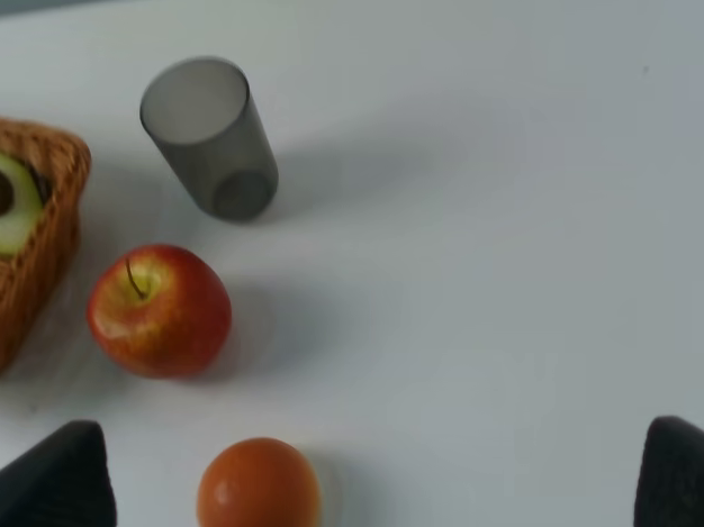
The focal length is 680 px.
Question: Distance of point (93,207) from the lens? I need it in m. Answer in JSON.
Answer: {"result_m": 0.524}

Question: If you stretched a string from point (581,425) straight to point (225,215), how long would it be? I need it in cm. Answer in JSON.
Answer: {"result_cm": 27.4}

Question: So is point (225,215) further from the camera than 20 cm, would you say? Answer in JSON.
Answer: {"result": true}

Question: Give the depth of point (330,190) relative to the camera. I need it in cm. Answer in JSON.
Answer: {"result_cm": 50.2}

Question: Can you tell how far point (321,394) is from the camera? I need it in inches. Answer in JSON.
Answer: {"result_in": 16.8}

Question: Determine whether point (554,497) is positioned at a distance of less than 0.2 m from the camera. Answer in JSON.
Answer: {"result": false}

